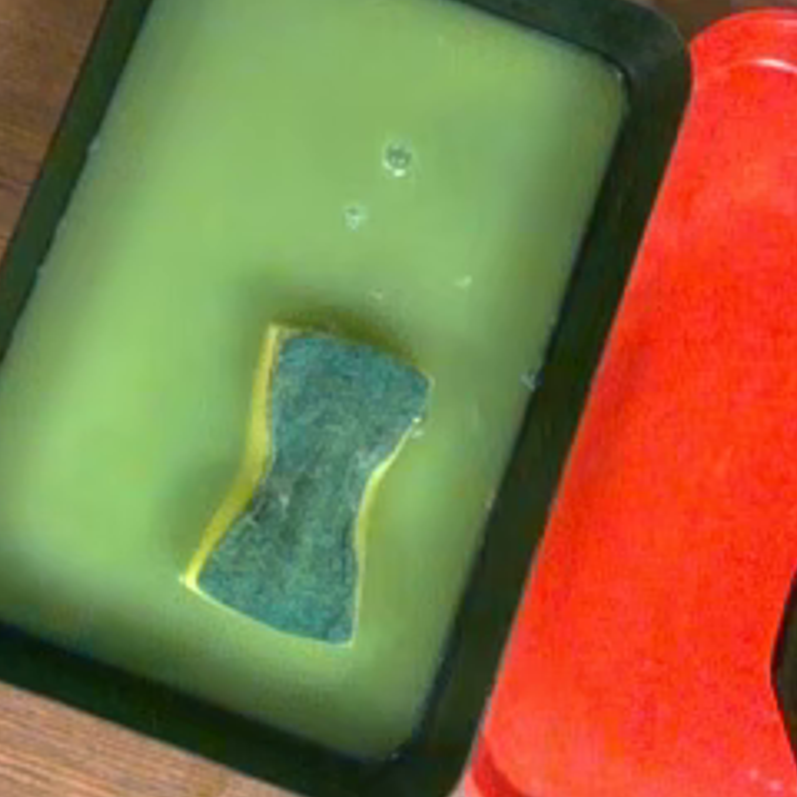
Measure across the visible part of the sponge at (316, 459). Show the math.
Real span: about 9.5 cm
Edge pixels: (265, 622), (354, 343)
Span in pixels = sqrt((354 - 265)^2 + (622 - 343)^2) = 293 px
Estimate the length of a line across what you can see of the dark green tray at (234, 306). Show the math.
Real span: about 19.1 cm
Edge pixels: (18, 225), (571, 434)
Span in pixels = sqrt((571 - 18)^2 + (434 - 225)^2) = 591 px
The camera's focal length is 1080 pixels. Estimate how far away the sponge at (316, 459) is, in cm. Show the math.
Depth = focal length * real span / span in pixels = 1080 * 9.5 / 293 = 35.0 cm
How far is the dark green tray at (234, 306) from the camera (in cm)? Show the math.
Depth = focal length * real span / span in pixels = 1080 * 19.1 / 591 = 34.9 cm
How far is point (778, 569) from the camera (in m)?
0.371
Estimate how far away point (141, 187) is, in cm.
37.1
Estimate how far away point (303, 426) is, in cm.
35.1
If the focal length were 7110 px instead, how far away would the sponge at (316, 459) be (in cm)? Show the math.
Depth = focal length * real span / span in pixels = 7110 * 9.5 / 293 = 230.5 cm
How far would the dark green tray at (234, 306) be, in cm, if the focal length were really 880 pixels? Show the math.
Depth = focal length * real span / span in pixels = 880 * 19.1 / 591 = 28.4 cm
